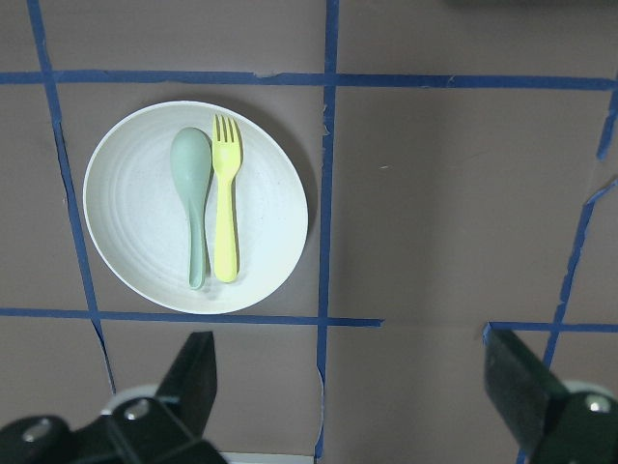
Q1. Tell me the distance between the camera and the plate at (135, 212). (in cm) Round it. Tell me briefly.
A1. About 42 cm.

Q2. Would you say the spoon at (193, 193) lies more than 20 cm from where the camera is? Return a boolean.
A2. True

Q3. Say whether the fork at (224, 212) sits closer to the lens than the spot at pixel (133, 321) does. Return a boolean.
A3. True

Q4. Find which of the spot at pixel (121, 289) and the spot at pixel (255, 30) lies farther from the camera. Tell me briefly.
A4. The spot at pixel (121, 289) is further.

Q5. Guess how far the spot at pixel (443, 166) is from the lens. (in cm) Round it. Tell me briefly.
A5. Maybe 40 cm.

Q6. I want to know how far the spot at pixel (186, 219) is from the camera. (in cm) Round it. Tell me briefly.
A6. Somewhere near 42 cm.

